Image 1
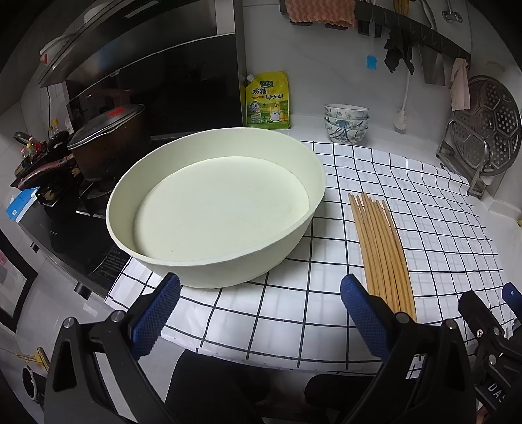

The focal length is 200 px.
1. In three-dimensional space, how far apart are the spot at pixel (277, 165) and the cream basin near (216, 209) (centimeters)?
14.2 centimetres
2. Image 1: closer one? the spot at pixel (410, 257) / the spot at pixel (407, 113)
the spot at pixel (410, 257)
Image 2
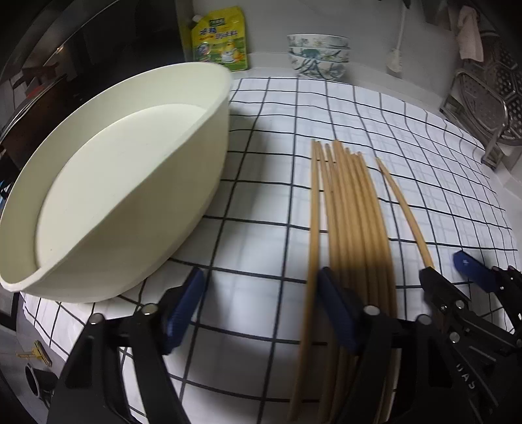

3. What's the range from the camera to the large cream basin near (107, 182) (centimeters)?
14.6 centimetres
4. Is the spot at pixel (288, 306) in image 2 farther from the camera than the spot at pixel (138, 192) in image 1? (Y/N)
N
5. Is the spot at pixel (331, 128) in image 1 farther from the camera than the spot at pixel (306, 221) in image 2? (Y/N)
Y
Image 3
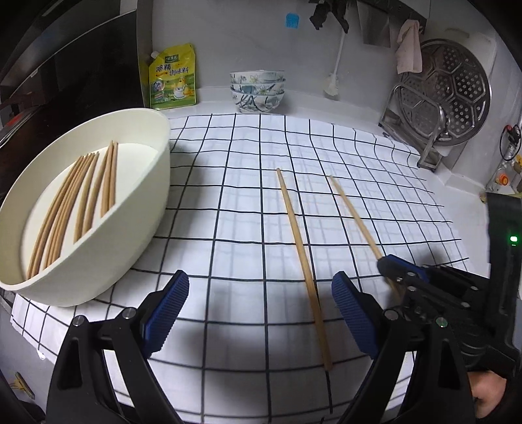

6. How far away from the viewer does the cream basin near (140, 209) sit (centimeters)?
13.3 centimetres
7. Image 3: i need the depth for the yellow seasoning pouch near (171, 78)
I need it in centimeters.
37.9 centimetres
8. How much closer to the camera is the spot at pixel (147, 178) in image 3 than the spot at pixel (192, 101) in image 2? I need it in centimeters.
8.1 centimetres
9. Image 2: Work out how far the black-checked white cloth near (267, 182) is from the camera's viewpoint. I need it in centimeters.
16.7 centimetres
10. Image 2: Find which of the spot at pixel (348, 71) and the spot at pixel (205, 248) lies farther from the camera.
the spot at pixel (348, 71)
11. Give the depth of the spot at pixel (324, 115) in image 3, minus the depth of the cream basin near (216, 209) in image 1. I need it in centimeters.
19.5 centimetres
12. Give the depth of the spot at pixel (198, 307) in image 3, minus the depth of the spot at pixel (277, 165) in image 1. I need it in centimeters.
-19.8 centimetres
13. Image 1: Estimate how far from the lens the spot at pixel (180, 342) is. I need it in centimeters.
16.5 centimetres
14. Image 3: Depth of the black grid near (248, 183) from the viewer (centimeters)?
25.0 centimetres
